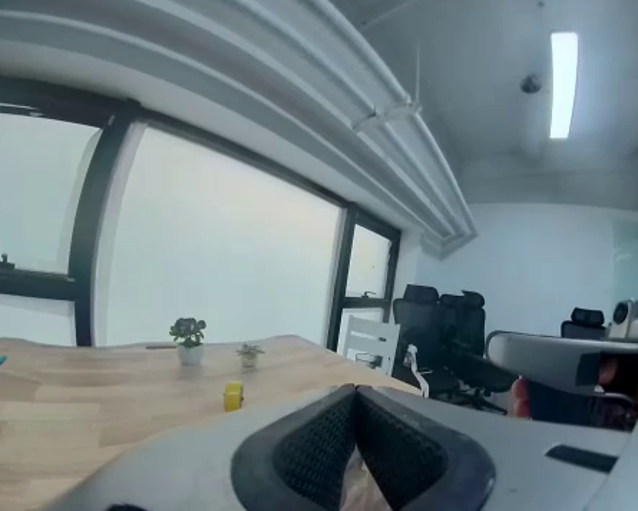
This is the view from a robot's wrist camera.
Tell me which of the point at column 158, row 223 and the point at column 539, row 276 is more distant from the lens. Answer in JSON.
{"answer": "point at column 539, row 276"}
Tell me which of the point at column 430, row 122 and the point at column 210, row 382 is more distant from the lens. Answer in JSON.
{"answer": "point at column 430, row 122"}
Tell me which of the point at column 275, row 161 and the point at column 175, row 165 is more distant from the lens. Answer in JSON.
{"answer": "point at column 275, row 161"}
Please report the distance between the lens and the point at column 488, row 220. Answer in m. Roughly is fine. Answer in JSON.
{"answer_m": 2.5}
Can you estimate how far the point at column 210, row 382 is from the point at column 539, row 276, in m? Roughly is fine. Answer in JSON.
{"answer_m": 3.3}
